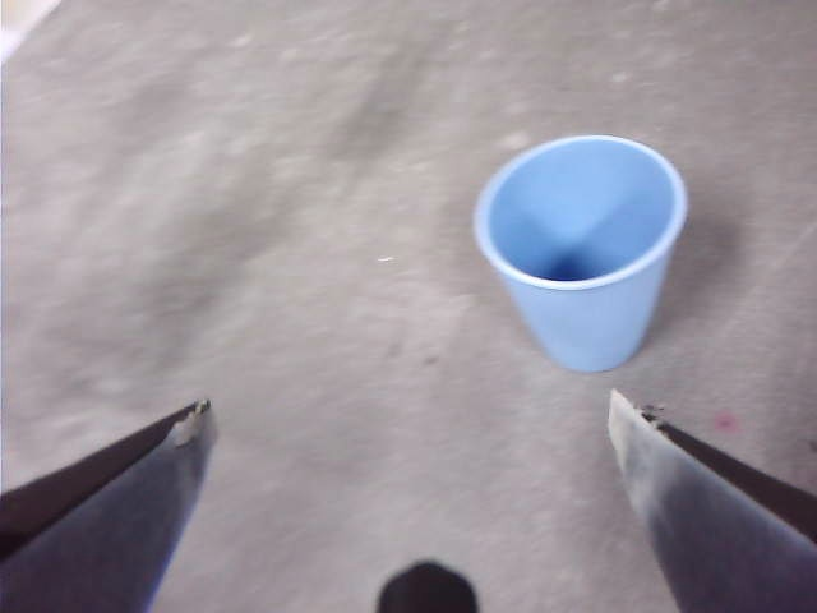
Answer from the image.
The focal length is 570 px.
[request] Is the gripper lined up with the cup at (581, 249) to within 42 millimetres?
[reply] no
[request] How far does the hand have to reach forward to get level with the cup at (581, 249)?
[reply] 191 millimetres
